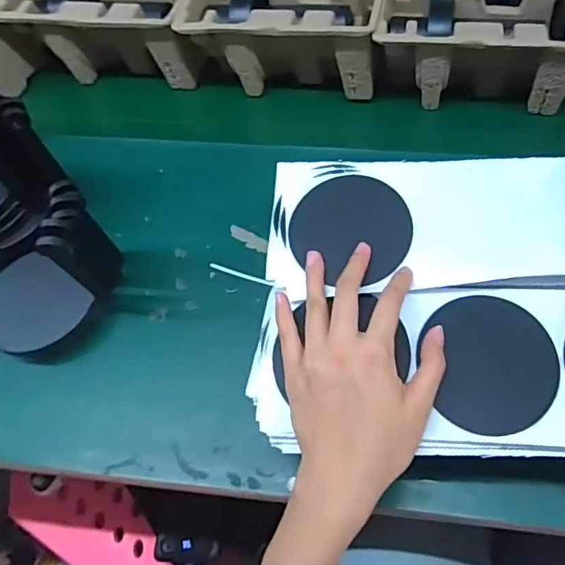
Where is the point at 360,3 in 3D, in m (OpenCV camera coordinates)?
(0.092, -0.330, 0.570)

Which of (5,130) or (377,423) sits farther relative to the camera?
(5,130)

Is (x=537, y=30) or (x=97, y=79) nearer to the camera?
(x=537, y=30)

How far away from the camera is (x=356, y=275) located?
1.194ft

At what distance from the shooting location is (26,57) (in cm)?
70.2

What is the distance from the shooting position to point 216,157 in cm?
60.6

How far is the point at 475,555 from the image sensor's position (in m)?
0.550

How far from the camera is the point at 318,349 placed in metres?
0.343

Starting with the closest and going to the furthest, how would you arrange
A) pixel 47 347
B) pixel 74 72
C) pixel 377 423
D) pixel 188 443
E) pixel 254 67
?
1. pixel 377 423
2. pixel 188 443
3. pixel 47 347
4. pixel 254 67
5. pixel 74 72

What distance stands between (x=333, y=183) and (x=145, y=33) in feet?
1.095

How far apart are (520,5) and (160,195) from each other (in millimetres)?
454

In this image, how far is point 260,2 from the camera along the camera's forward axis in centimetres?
61.3

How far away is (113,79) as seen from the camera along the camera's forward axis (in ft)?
2.312

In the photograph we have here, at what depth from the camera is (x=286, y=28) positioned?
52.2 centimetres

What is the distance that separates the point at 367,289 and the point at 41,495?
564 millimetres

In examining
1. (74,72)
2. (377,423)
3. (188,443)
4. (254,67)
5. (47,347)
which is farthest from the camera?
(74,72)

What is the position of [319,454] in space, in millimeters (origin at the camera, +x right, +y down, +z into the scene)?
(26, 102, 333)

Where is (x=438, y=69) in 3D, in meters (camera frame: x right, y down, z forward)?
(0.171, -0.233, 0.523)

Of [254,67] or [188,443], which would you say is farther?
[254,67]

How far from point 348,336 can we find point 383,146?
0.401 metres

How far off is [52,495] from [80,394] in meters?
0.309

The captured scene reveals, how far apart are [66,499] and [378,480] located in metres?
0.538

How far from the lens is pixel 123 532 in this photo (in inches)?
27.65
